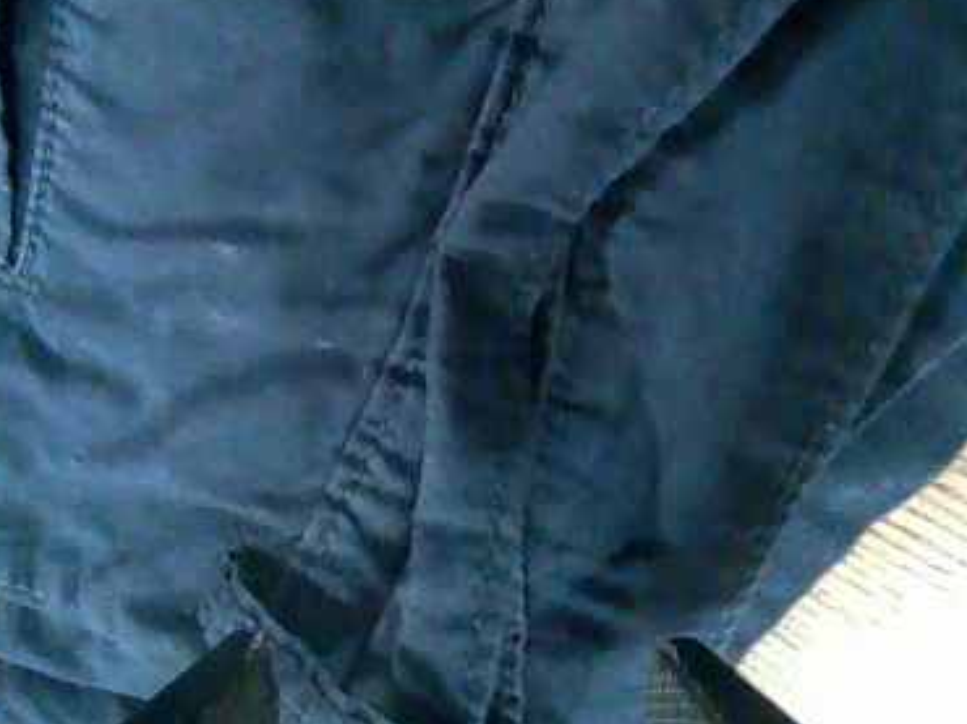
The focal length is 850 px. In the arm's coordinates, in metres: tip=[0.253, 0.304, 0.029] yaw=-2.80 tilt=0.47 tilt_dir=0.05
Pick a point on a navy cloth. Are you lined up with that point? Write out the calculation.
Navy cloth: pixel (377, 278)
Spot straight below the gripper: (531, 583)
Offset right in the image: about -0.024 m
Offset up in the image: about 0.039 m
Image right, in the arm's axes = (cos(yaw), sin(yaw)) = (cos(-2.80), sin(-2.80)) = (-0.942, -0.335)
Image up, in the arm's axes = (-sin(yaw), cos(yaw)) = (0.335, -0.942)
Move = offset right * image right + offset up * image up = -0.024 * (-0.942, -0.335) + 0.039 * (0.335, -0.942) = (0.036, -0.029) m
Goal = tip + move = (0.253, 0.304) + (0.036, -0.029) = (0.289, 0.275) m
Length of the move = sqrt(0.036^2 + (-0.029)^2) = 0.046 m
Lined up (within 0.02 m)? 0.046 >= 0.02, so no
